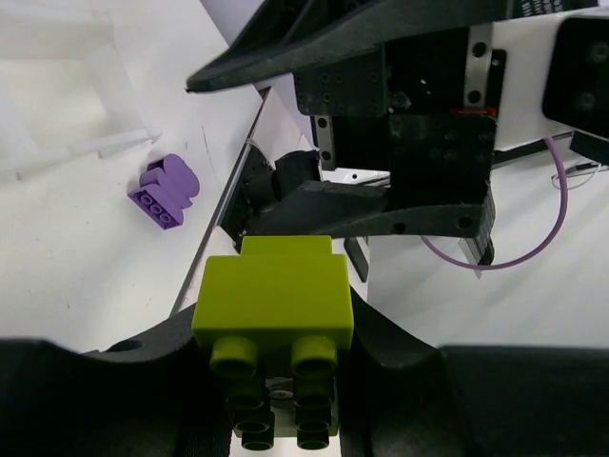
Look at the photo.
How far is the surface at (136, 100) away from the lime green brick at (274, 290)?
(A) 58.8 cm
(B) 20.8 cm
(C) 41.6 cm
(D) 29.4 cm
C

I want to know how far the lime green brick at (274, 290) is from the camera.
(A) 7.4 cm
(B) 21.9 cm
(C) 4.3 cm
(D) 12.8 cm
A

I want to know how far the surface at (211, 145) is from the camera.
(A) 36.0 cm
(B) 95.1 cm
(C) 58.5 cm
C

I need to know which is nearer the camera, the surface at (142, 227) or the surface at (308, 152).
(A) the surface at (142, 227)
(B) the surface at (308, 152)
A

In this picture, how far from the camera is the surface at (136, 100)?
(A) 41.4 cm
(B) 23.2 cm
A

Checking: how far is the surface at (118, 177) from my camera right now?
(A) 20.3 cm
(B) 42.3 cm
B

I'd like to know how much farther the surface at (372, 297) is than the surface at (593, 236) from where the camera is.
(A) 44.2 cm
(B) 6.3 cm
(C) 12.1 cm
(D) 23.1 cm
A

